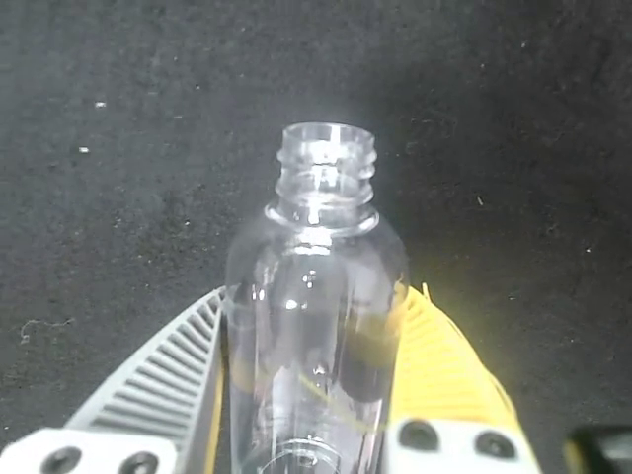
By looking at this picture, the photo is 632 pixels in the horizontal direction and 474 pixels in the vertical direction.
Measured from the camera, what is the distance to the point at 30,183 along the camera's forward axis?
150mm

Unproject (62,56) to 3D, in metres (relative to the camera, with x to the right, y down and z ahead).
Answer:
(-0.072, -0.052, 0.133)

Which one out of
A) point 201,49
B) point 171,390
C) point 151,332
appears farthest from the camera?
point 151,332

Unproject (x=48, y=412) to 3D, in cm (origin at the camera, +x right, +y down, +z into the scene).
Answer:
(-11.0, 7.7, 19.3)

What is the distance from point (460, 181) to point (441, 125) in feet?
0.065

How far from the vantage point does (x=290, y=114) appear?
139 millimetres

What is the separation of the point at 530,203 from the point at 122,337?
156 millimetres

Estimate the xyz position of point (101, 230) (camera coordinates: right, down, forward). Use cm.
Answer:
(-7.1, -0.1, 15.6)

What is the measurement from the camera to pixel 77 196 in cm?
15.1

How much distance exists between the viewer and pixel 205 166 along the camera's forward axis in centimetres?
14.6

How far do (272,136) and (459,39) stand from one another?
0.062 meters

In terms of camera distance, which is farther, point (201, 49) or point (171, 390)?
point (201, 49)

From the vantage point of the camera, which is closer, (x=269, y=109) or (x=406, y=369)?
(x=406, y=369)

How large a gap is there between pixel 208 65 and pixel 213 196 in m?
0.041

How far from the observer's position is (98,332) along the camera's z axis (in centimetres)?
17.4

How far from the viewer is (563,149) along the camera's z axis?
0.142 meters

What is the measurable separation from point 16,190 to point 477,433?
15.4cm

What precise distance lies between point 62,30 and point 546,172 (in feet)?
0.504

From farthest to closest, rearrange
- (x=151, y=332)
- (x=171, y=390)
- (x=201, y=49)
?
(x=151, y=332)
(x=201, y=49)
(x=171, y=390)

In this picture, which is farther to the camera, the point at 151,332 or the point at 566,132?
the point at 151,332

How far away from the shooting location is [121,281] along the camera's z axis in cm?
16.5

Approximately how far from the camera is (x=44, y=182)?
0.149m

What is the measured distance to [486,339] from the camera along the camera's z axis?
17.2 cm
